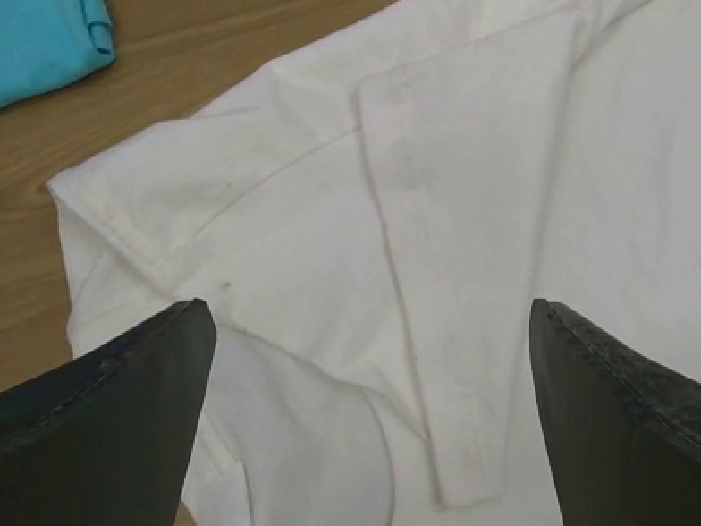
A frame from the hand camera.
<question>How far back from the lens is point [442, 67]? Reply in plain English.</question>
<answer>Point [442, 67] sits about 30.0 cm away.</answer>
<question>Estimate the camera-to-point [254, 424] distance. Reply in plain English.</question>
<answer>Maybe 29.1 cm.</answer>
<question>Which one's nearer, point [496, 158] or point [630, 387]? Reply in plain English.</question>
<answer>The closer one is point [630, 387].</answer>
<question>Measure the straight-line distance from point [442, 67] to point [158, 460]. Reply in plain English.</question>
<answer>Best guess: 22.6 cm.</answer>
